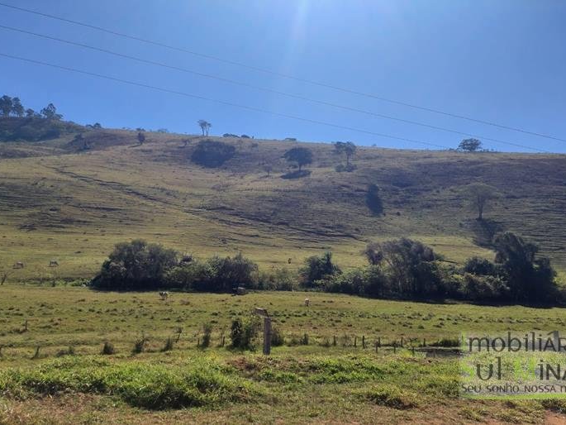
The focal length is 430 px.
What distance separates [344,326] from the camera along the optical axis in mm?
38750

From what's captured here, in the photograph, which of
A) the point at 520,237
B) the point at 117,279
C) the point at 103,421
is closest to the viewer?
the point at 103,421

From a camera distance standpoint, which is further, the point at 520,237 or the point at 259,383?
the point at 520,237

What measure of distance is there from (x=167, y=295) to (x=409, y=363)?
3910 centimetres

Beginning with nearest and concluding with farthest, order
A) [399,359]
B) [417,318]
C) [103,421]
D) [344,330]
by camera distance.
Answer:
[103,421] < [399,359] < [344,330] < [417,318]

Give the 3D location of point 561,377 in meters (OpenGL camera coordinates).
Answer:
(9.66, -5.73, -15.07)

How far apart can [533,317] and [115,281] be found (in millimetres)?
50897

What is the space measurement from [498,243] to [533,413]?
71.7 m

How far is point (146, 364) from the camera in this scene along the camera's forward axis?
48.8 feet

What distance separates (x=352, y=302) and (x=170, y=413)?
4591 centimetres

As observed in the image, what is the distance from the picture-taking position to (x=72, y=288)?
53071mm

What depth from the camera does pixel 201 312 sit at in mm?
41660

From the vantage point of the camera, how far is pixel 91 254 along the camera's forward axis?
233 feet

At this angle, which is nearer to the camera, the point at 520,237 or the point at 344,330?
the point at 344,330

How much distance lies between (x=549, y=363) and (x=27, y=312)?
38.7 meters

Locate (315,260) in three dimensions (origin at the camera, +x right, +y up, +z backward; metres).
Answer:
(5.06, -7.51, -68.03)

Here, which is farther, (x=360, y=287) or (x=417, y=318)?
(x=360, y=287)

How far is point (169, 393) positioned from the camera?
37.4ft

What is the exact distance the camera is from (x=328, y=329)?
36801 millimetres

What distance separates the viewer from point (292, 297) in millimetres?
55628

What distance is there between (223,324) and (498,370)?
2470 centimetres

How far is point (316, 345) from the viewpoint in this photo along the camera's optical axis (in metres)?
28.7

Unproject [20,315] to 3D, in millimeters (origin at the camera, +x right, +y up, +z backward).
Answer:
(-22144, -8694, -36316)
